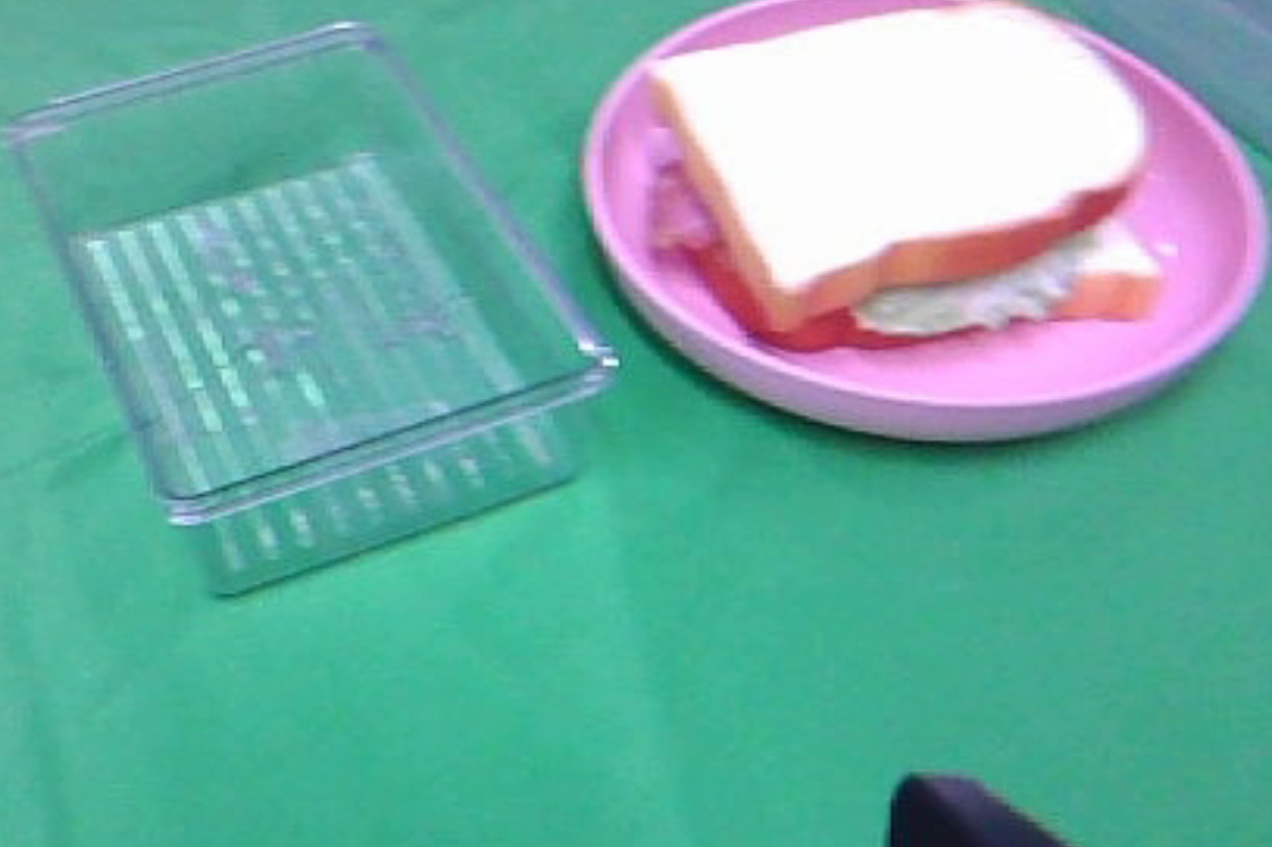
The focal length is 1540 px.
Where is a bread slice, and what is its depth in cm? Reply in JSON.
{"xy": [911, 148], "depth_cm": 47.7}
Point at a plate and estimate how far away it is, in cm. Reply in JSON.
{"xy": [1029, 376], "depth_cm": 48.0}
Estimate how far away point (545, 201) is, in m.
0.55
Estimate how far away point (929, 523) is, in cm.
45.2
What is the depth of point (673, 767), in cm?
40.4
